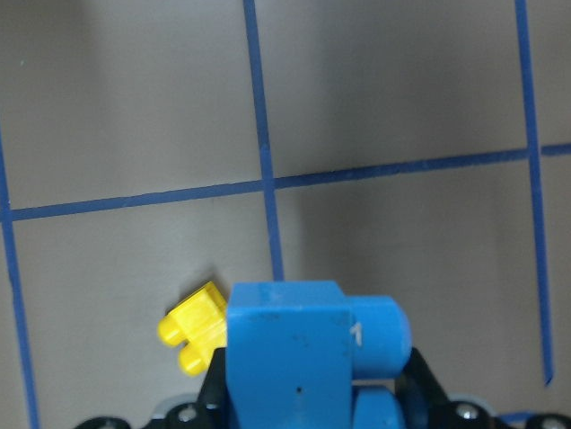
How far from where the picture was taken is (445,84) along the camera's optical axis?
14.59 inches

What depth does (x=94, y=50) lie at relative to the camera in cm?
37.0

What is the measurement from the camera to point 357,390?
0.136 meters

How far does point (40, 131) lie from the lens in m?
0.373

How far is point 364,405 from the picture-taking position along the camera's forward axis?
13.2 cm

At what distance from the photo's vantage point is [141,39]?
0.369 meters

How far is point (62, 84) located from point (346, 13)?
10.25 inches

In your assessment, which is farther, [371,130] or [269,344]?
[371,130]

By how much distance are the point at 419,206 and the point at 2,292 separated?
388 mm

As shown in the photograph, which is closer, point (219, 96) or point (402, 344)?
point (402, 344)

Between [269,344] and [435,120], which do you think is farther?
[435,120]

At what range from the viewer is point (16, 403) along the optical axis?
0.384 metres

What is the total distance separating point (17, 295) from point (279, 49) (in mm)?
325

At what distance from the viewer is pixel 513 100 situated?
371 mm

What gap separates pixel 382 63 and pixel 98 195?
281mm

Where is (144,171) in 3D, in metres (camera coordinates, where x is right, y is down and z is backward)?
(-0.127, -0.039, -0.375)

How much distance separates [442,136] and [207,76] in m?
0.216

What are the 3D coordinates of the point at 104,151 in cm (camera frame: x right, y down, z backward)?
(-16.2, -5.6, -37.4)

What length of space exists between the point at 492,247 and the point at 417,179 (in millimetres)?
93

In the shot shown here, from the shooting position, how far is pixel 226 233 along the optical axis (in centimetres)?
37.7

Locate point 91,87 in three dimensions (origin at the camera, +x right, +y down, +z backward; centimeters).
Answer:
(-17.3, -11.3, -37.2)
